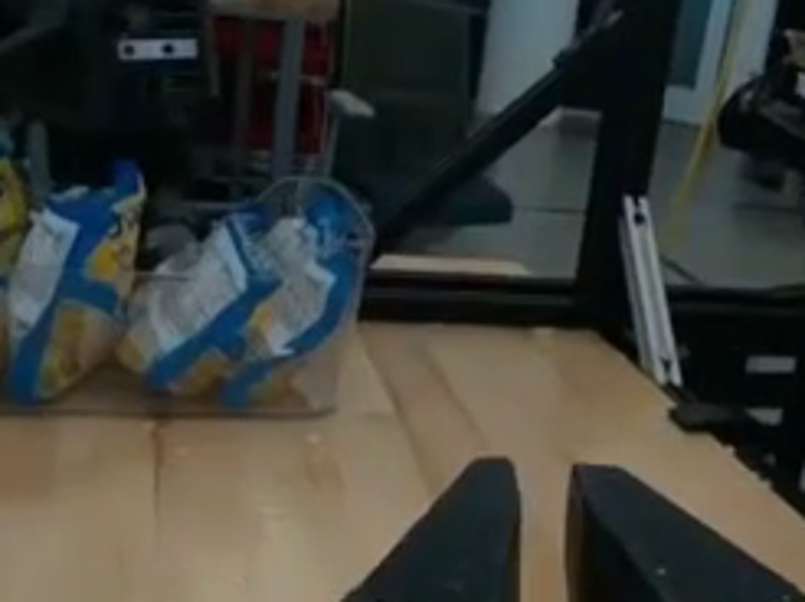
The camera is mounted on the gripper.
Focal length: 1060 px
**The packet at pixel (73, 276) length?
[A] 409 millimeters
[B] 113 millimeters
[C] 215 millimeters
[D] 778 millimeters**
[B]

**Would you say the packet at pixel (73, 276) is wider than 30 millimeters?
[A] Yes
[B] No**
[A]

